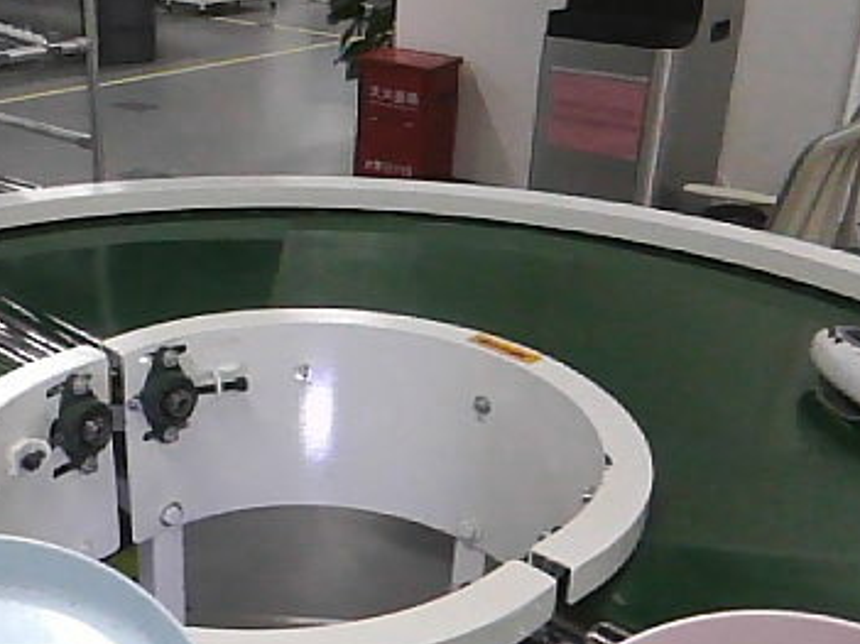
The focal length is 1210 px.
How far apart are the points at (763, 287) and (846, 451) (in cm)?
44.0
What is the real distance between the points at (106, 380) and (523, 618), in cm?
53.9
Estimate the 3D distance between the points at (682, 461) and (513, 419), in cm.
17.5
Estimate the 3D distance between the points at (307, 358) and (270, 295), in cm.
19.6
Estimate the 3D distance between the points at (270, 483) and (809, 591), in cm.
60.8
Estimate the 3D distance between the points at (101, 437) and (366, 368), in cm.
29.9
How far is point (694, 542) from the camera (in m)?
0.98
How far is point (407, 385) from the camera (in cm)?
128.9
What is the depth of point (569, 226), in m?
1.68
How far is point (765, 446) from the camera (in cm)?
113.4
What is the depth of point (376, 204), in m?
1.75
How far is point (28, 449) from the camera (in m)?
1.14
